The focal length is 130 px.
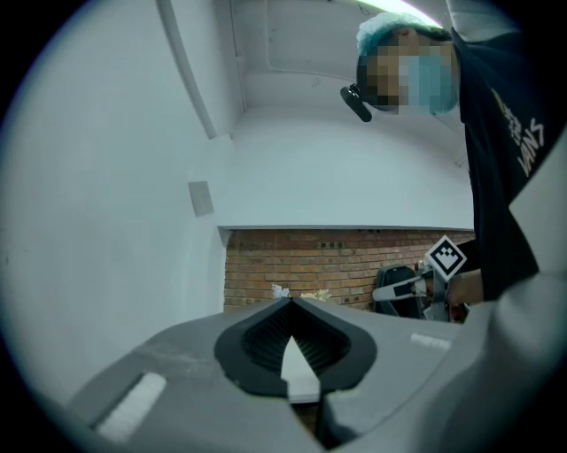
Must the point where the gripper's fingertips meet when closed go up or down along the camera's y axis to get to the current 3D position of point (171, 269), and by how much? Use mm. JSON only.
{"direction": "down", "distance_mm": 163}

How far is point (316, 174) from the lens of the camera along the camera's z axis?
3.211ft

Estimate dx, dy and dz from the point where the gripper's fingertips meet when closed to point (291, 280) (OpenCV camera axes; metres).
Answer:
(0.019, 0.295, 0.769)

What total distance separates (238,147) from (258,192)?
0.567 metres

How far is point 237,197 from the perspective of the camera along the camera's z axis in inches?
35.59

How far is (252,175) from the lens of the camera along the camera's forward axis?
3.170 ft

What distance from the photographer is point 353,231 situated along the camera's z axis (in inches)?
39.02

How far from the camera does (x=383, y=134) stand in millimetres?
1215

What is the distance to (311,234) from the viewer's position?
0.982m

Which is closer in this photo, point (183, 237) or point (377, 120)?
point (183, 237)

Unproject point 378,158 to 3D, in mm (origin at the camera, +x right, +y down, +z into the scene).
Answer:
(898, -694, 1068)

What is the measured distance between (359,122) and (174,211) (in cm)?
206.0

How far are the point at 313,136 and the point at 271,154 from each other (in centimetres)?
47.4

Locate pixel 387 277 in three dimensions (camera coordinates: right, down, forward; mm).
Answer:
(664, 319, 732)

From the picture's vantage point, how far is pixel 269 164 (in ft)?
3.298

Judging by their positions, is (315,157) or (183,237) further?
(315,157)

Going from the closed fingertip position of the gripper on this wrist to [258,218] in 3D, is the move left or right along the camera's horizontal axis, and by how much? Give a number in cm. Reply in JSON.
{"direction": "left", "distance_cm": 19.7}

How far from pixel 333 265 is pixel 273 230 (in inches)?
20.14

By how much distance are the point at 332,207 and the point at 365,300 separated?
720 mm

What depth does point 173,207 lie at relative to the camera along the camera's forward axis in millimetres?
601

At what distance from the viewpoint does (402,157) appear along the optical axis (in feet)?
3.624

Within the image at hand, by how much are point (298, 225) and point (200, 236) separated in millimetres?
634

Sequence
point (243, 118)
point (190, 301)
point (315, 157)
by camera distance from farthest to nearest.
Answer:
point (243, 118), point (315, 157), point (190, 301)

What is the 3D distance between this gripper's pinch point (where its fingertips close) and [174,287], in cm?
82.4

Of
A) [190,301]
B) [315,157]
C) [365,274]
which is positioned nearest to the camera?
[190,301]

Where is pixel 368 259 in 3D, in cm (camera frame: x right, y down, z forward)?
(62.1, 23.4, 91.9)

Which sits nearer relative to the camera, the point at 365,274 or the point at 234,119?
the point at 365,274
